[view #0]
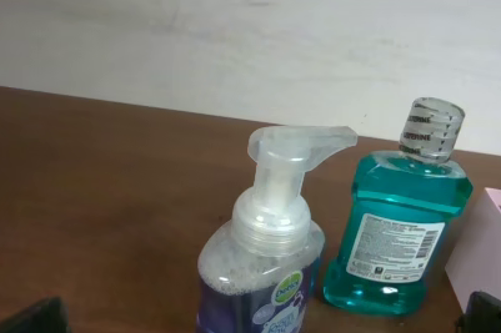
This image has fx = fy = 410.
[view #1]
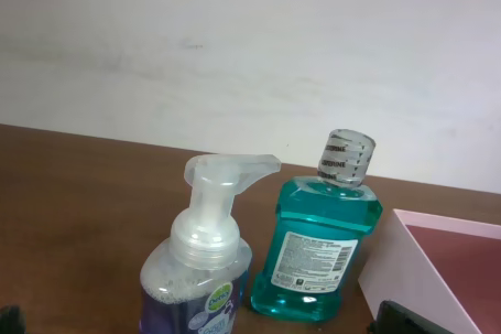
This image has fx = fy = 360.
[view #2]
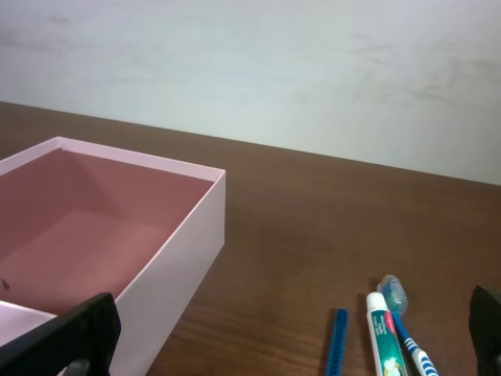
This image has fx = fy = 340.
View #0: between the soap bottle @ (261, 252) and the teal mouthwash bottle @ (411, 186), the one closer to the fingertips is the soap bottle.
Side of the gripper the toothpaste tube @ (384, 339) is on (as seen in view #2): right
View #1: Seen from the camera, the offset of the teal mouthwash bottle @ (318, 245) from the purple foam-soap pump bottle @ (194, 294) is 93 millimetres to the right, 19 millimetres up and 68 millimetres forward.
